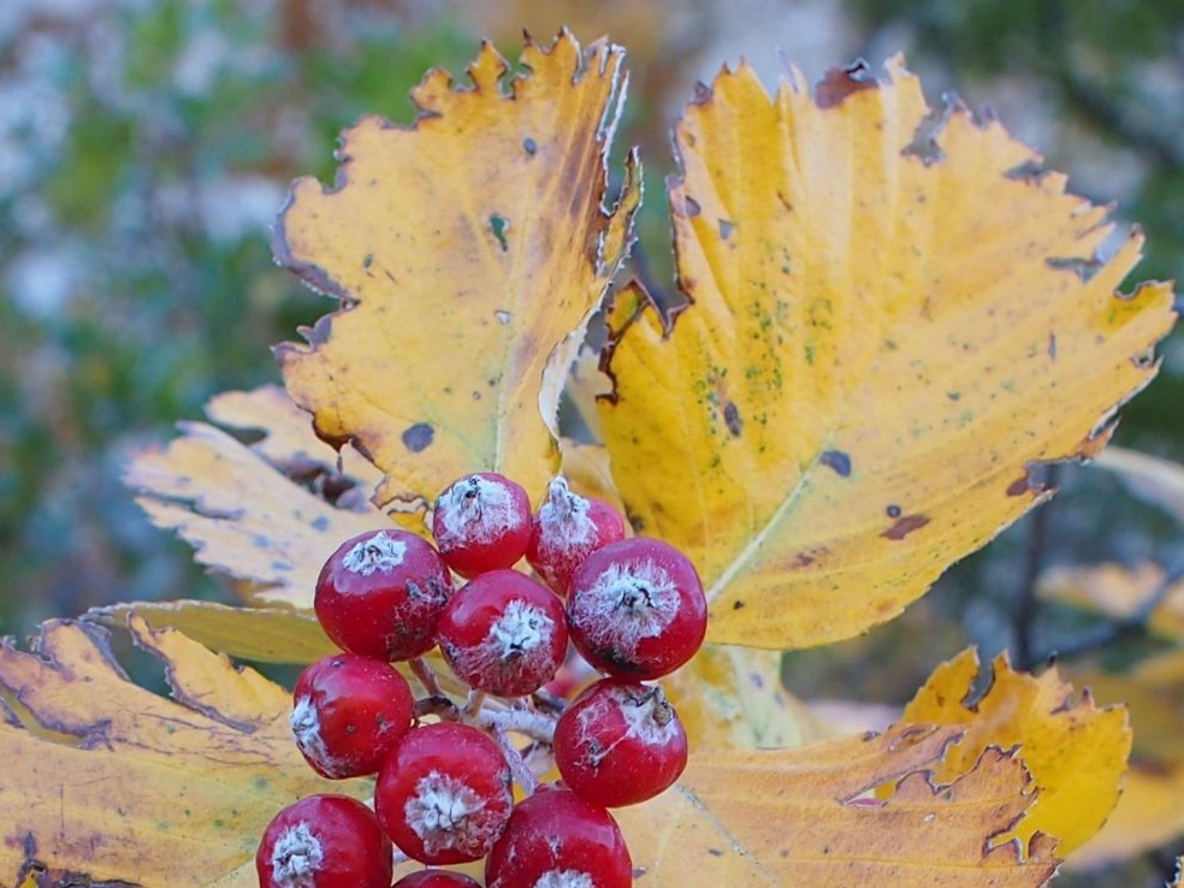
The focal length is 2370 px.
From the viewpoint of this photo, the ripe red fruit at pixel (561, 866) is 7 inches away.
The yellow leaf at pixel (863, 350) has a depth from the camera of 8 inches.
